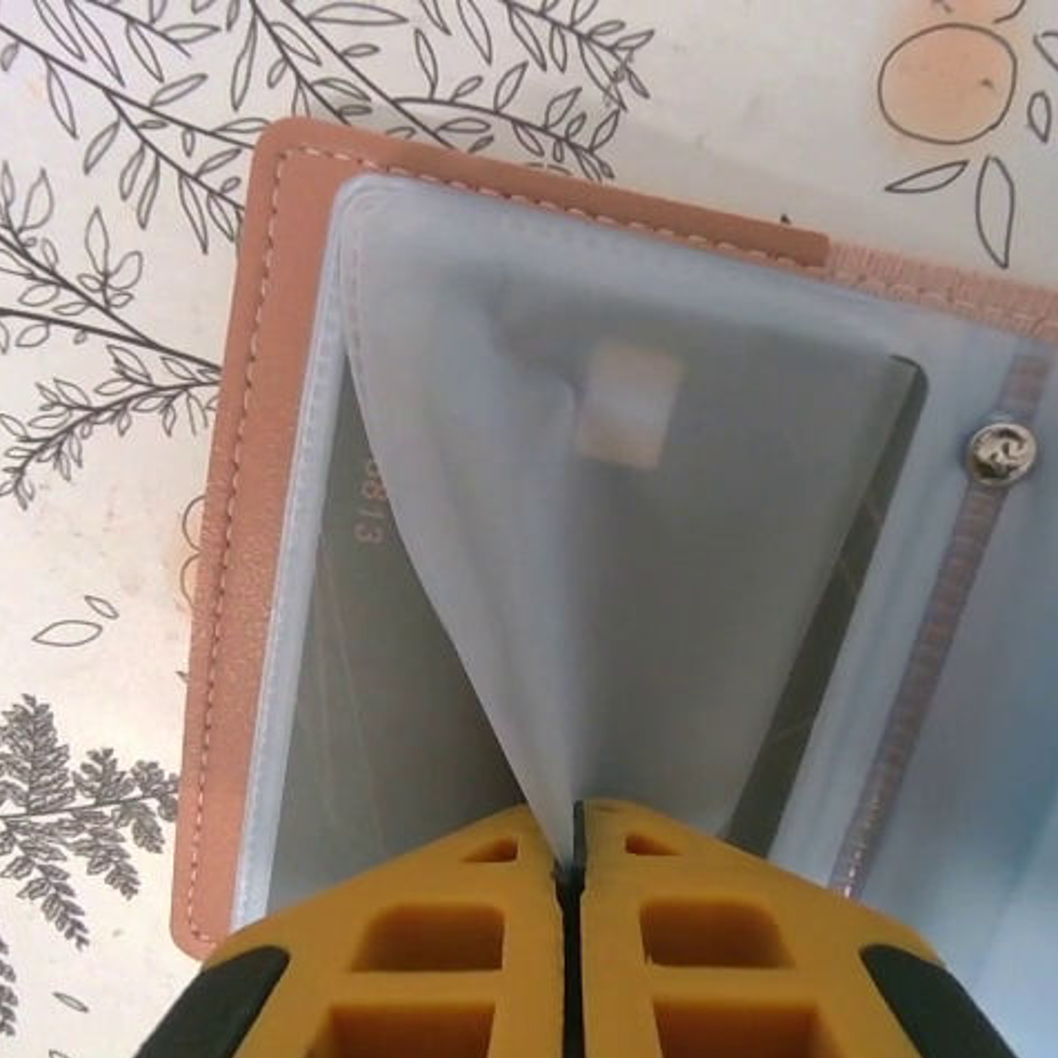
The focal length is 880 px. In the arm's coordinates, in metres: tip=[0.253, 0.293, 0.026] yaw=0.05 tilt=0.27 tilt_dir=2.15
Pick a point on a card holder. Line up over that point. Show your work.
Card holder: pixel (1016, 732)
Where the gripper would land: (586, 790)
Gap right in the image ≈ 0.049 m
Gap up in the image ≈ 0.011 m
Image right, in the arm's axes = (cos(yaw), sin(yaw)) = (cos(0.05), sin(0.05)) = (0.999, 0.050)
Image up, in the arm's axes = (-sin(yaw), cos(yaw)) = (-0.050, 0.999)
Move = gap right × image right + gap up × image up = 0.049 × (0.999, 0.050) + 0.011 × (-0.050, 0.999) = (0.048, 0.013) m
Goal = tip + move = (0.253, 0.293) + (0.048, 0.013) = (0.301, 0.306) m
Length of the move = √(0.048² + 0.013²) = 0.050 m
Lined up to begin with (within 0.02 m)? 0.050 ≥ 0.02, so no
